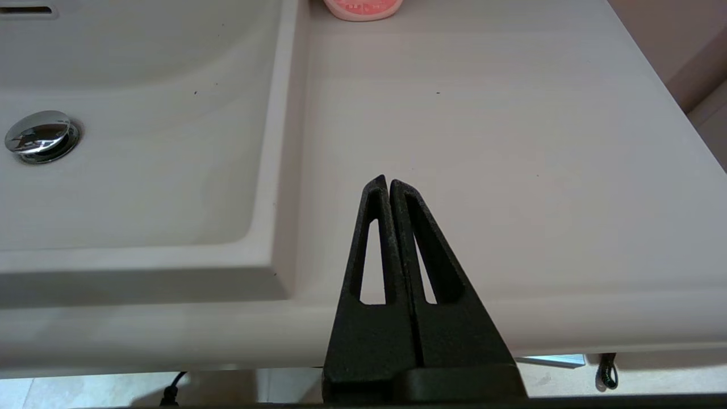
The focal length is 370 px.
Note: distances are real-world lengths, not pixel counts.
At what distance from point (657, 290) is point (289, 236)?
255 mm

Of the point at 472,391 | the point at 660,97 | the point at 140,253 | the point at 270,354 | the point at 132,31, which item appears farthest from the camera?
the point at 132,31

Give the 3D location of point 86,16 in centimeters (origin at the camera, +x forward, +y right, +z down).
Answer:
(39.1, -30.1, -20.7)

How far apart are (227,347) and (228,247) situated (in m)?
0.07

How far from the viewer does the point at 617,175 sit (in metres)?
0.30

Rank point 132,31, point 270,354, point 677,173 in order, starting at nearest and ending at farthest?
point 270,354 → point 677,173 → point 132,31

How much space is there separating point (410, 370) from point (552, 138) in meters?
0.32

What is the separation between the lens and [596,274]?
0.829 ft

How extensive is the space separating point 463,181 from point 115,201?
0.32 meters

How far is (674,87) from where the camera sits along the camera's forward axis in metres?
0.68

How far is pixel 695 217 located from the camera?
275 mm

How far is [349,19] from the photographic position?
1.336 feet

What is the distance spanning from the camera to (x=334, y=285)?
0.25m

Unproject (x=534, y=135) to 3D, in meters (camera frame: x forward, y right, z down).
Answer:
(0.323, 0.153, -0.064)

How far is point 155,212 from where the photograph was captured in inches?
12.98

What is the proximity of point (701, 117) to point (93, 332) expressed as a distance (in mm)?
1001

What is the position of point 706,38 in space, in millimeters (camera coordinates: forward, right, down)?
(594, 569, -279)

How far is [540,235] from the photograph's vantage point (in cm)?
27.1

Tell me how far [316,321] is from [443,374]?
18.2 cm

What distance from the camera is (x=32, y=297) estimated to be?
0.23 metres

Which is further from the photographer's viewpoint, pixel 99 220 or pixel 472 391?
pixel 99 220

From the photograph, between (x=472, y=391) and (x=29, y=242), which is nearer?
(x=472, y=391)

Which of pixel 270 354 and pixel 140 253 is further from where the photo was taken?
pixel 270 354
